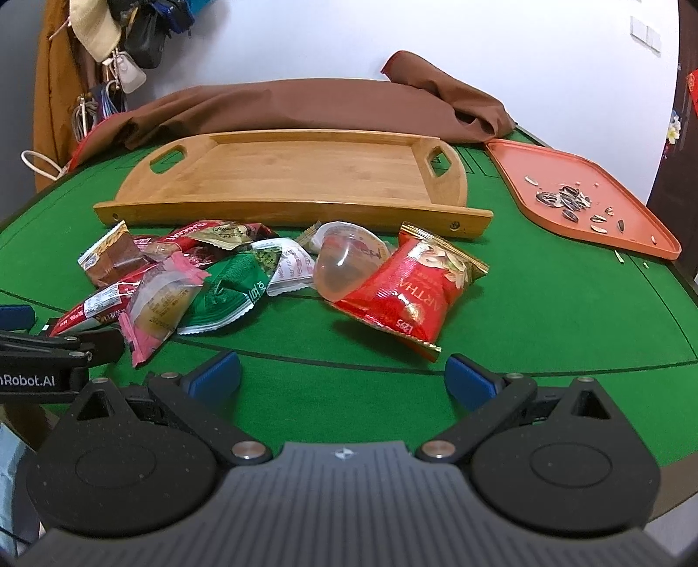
Comparing the pink-edged wrapper near [162, 306] with the brown cloth near [304, 110], the nearer to the camera is the pink-edged wrapper.
Comparing the red nut bag near [410, 288] with the surface at [196, 221], the nearer to the camera is the red nut bag near [410, 288].
Comparing the wooden tray near [279, 210] with the green packet near [231, 292], the nearer to the camera is the green packet.
Comparing the surface at [317, 84] with the surface at [184, 319], the nearer to the camera is the surface at [184, 319].
Comparing the surface at [125, 145] with the surface at [235, 322], the nearer to the camera is the surface at [235, 322].
